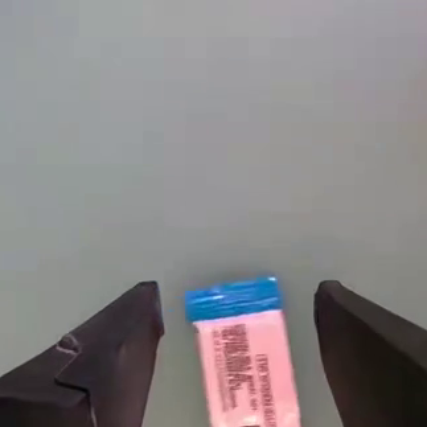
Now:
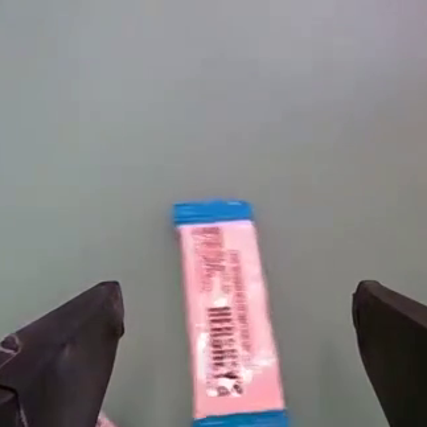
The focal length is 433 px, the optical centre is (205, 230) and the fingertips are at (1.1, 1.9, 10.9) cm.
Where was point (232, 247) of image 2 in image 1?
[259, 351]
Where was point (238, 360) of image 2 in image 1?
out of view
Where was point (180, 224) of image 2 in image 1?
[196, 319]
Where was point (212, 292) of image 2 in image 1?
[238, 409]
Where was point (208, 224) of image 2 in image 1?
[230, 318]
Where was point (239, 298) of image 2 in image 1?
[269, 414]
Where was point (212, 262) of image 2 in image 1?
[236, 371]
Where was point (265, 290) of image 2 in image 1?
[296, 408]
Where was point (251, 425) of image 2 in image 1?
out of view
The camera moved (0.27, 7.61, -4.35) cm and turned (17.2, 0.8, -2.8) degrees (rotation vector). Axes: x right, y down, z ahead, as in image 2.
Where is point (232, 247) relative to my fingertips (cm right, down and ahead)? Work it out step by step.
In image 1: (259, 351)
Lens distortion: small
With the camera's turn undone = (259, 351) rotated by (-17.2, -0.8, 2.8) degrees = (250, 512)
Shift in y = 512 − 247 = 265 px
Pixels from centre = 512 − 230 = 282 px
Depth = (focal length × move down − pixels from centre × move ahead) / shift = (433 × 7.61 − 282 × (-4.35)) / 265 = (3295.13 − (-1226.7)) / 265 = 4521.83 / 265 = 17.1 cm
Right of the camera = (x − centre x) × depth / focal length = (232 − 205) × 17.1 / 433 = 1.1 cm
Down from the camera = (y − centre y) × depth / focal length = (247 − 230) × 17.1 / 433 = 0.7 cm
Offset = (right, down, depth) − fingertips = (1.1, 0.7, 17.1) − (1.1, 1.9, 10.9) = (0.0, -1.2, 6.2) cm
Is that point where the fingertips would close? no
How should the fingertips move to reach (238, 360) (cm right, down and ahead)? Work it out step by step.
In image 1: out of view, so can't triangulate
Depth ≈ 15.3 cm
Right of the camera = (x − centre x) × depth / focal length = (238 − 205) × 15.3 / 433 = 1.2 cm
Down from the camera = (y − centre y) × depth / focal length = (360 − 230) × 15.3 / 433 = 4.6 cm
Offset = (right, down, depth) − fingertips = (1.2, 4.6, 15.3) − (1.1, 1.9, 10.9) = (0.1, 2.7, 4.4) cm
Is that point where the fingertips would close? no
